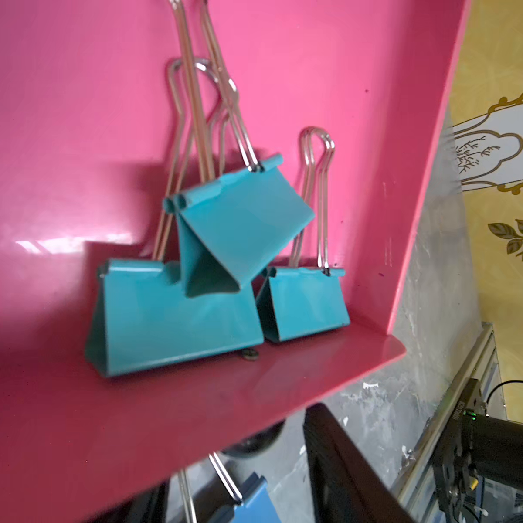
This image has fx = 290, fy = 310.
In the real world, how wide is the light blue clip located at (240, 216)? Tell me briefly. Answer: Best guess: 2.6 cm.
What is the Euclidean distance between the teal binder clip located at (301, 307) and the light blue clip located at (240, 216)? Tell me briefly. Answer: Somewhere around 5.4 cm.
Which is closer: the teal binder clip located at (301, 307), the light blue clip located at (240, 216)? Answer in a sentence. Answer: The light blue clip is the nearer one.
